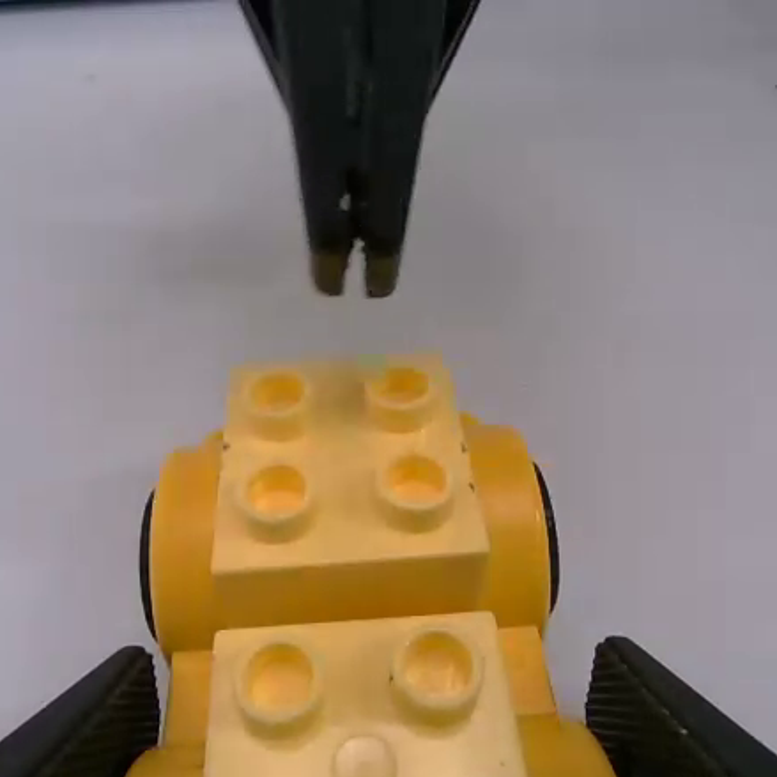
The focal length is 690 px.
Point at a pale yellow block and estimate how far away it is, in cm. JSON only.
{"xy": [344, 724], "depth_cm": 6.9}
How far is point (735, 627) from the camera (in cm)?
11.7
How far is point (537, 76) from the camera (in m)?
0.266
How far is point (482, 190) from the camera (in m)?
0.212
